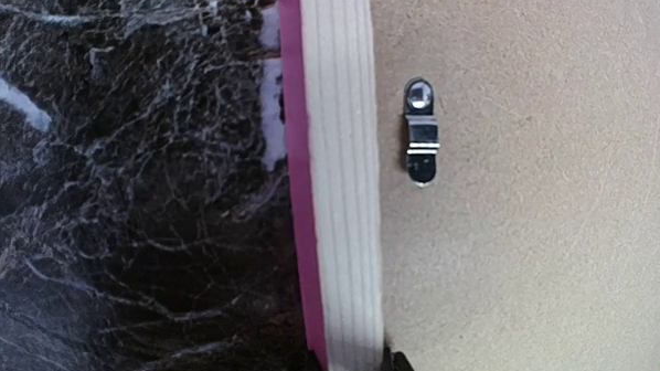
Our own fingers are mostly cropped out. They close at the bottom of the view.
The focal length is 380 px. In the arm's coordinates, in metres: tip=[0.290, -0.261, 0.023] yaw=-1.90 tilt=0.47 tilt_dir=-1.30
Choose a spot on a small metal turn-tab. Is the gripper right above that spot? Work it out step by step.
Small metal turn-tab: pixel (423, 130)
Spot straight below the gripper: (350, 368)
Gap right in the image ≈ 0.021 m
Gap up in the image ≈ 0.062 m
Image right, in the arm's axes = (cos(yaw), sin(yaw)) = (cos(-1.90), sin(-1.90)) = (-0.323, -0.946)
Image up, in the arm's axes = (-sin(yaw), cos(yaw)) = (0.946, -0.323)
Move = gap right · image right + gap up · image up = 0.021 · (-0.323, -0.946) + 0.062 · (0.946, -0.323) = (0.052, -0.040) m
Target = tip + move = (0.290, -0.261) + (0.052, -0.040) = (0.342, -0.301) m
Length of the move = √(0.052² + (-0.040)²) = 0.066 m
Lined up (within 0.02 m)? 0.066 ≥ 0.02, so no
